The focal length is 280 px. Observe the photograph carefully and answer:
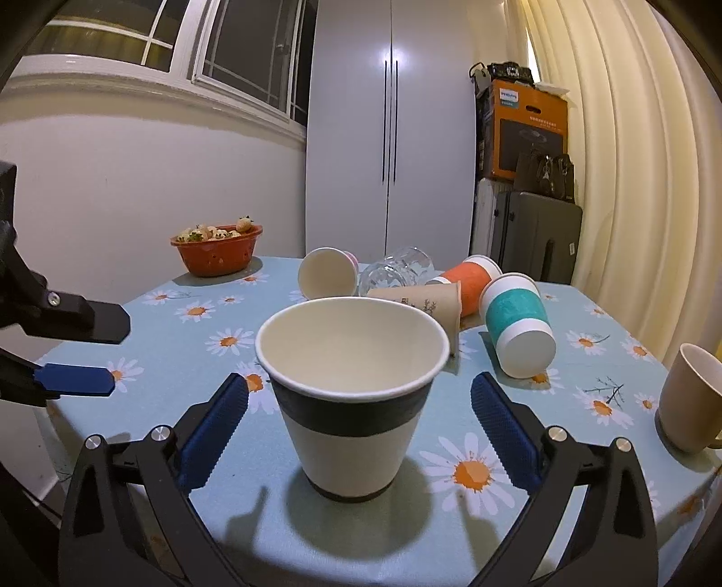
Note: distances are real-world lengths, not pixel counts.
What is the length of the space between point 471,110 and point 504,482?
175.2cm

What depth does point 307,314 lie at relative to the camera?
13.0cm

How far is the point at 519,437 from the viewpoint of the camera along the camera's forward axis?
0.219ft

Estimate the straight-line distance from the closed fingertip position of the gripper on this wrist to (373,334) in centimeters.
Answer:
2.2

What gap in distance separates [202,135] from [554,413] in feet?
3.571

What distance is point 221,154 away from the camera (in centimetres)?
83.5

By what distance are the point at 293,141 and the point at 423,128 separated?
29.78 inches

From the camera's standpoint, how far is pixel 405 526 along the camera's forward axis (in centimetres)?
10.3

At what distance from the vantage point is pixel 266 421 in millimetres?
170

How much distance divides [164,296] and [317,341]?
374mm

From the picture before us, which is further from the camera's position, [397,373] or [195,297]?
[195,297]

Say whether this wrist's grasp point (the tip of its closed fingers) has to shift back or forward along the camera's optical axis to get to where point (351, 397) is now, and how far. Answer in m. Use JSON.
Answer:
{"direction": "back", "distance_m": 0.054}

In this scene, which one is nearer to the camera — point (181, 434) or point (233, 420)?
point (181, 434)

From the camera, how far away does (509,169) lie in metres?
1.103

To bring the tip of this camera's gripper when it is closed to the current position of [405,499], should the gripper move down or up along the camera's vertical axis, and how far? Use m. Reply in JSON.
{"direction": "down", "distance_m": 0.070}

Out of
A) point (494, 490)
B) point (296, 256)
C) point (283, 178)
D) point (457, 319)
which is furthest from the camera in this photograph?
point (296, 256)

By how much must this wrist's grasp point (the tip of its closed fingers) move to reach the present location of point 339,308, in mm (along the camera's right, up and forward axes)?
(-10, 33, 6)

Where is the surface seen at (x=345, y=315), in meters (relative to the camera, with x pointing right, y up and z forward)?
(-0.006, -0.008, 0.136)

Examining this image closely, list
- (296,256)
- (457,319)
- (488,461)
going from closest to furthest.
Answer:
(488,461), (457,319), (296,256)

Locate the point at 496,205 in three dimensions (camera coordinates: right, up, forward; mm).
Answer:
(690, 469, 1200)

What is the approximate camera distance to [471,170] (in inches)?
54.57

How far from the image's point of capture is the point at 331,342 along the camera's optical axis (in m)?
0.134

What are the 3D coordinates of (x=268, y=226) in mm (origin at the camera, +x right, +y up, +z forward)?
(-445, 367, 1300)

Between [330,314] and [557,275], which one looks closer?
[330,314]

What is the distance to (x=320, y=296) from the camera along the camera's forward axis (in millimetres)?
349

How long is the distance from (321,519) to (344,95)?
72.06 inches

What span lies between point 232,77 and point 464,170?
130.1 centimetres
